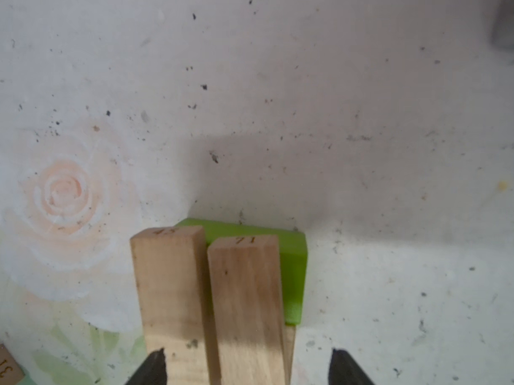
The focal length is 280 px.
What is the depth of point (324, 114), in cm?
12.8
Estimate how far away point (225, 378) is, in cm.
11.0
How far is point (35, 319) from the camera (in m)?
0.17
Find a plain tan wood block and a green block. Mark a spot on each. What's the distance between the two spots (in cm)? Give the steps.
Plain tan wood block: pixel (170, 261), depth ~ 10.4 cm
Green block: pixel (294, 259), depth ~ 11.2 cm
Gap in the image plane ~ 4.7 cm
Depth gap = 11.2 - 10.4 = 0.8 cm
Total distance = sqrt(gap in the image plane**2 + depth gap**2) = sqrt(4.7**2 + 0.8**2) = 4.8 cm
